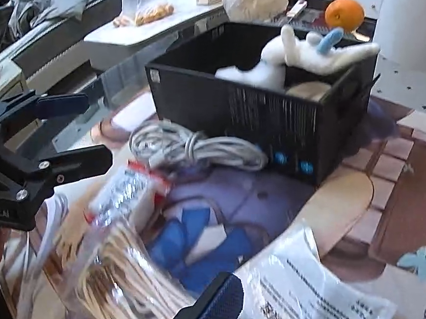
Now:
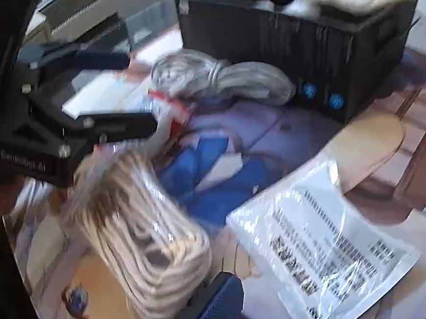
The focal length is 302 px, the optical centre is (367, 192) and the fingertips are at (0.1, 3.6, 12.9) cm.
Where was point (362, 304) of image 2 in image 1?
out of view
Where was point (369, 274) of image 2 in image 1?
out of view
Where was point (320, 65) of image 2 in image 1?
[288, 135]
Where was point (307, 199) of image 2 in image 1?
[289, 266]
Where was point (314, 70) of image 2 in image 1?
[283, 139]
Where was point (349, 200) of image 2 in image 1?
[327, 263]
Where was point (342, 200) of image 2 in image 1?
[321, 265]
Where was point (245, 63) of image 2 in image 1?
[218, 137]
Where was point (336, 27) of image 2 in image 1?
[300, 98]
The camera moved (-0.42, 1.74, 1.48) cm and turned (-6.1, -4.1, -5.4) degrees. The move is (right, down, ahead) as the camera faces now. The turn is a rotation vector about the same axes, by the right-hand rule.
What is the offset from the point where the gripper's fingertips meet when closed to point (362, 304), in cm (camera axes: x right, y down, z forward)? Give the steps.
In image 1: out of view, so can't triangulate
Depth ≈ 13.5 cm
Right of the camera ≈ -0.2 cm
Down from the camera ≈ 5.2 cm
Offset = (right, down, depth) − fingertips = (-0.2, 5.2, 13.5) − (0.1, 3.6, 12.9) = (-0.3, 1.6, 0.6) cm
If I closed now, would that point be between the fingertips? maybe
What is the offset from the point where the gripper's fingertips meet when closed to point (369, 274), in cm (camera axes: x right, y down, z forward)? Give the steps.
In image 1: out of view, so can't triangulate
Depth ≈ 14.0 cm
Right of the camera = (x − centre x) × depth / focal length = (369 − 367) × 14.0 / 302 = 0.1 cm
Down from the camera = (y − centre y) × depth / focal length = (274 − 192) × 14.0 / 302 = 3.8 cm
Offset = (right, down, depth) − fingertips = (0.1, 3.8, 14.0) − (0.1, 3.6, 12.9) = (0.0, 0.2, 1.1) cm
If I closed now, would that point be between the fingertips? maybe
